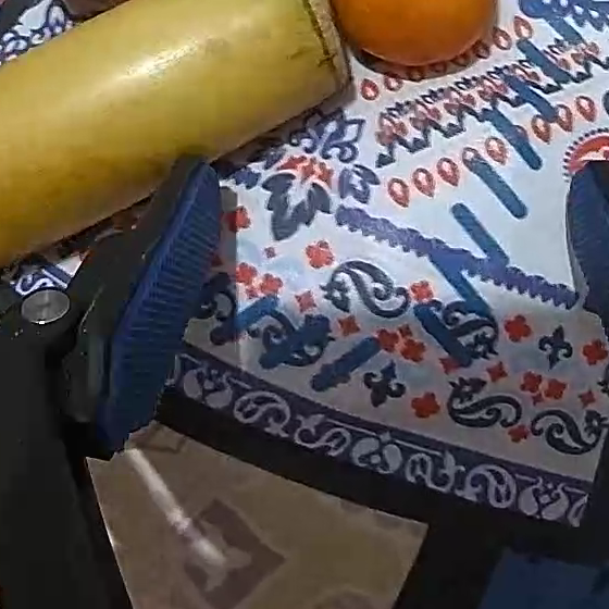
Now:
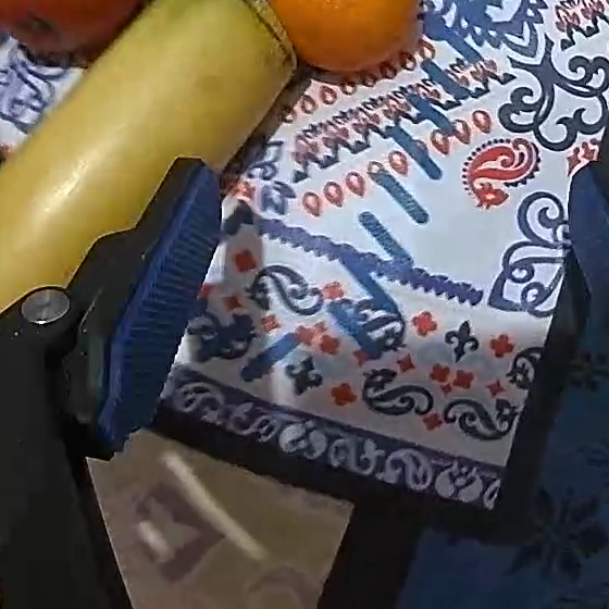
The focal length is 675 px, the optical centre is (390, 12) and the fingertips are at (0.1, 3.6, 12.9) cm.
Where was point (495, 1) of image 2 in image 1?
out of view
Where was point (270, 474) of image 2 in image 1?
[338, 492]
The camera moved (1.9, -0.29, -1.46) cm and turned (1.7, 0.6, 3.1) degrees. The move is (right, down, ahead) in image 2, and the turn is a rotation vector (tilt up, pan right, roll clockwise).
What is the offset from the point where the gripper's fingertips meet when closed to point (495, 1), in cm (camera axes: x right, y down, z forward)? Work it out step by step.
Same point in image 1: out of view, so can't triangulate
Estimated depth ~ 16.4 cm
Right of the camera = (x - centre x) * depth / focal length = (495 - 390) * 16.4 / 675 = 2.6 cm
Down from the camera = (y - centre y) * depth / focal length = (1 - 12) * 16.4 / 675 = -0.3 cm
Offset = (right, down, depth) - fingertips = (2.6, -0.3, 16.4) - (0.1, 3.6, 12.9) = (2.5, -3.9, 3.5) cm
Would the fingertips close on that exact spot? no
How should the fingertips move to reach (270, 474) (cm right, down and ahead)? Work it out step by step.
Same point in image 1: (338, 492)
Lens distortion: too large to triangulate
Estimated depth ~ 11.1 cm
Right of the camera ~ -2.4 cm
Down from the camera ~ 9.3 cm
Offset = (right, down, depth) - fingertips = (-2.4, 9.3, 11.1) - (0.1, 3.6, 12.9) = (-2.5, 5.7, -1.8) cm
Would the fingertips close on that exact spot? no
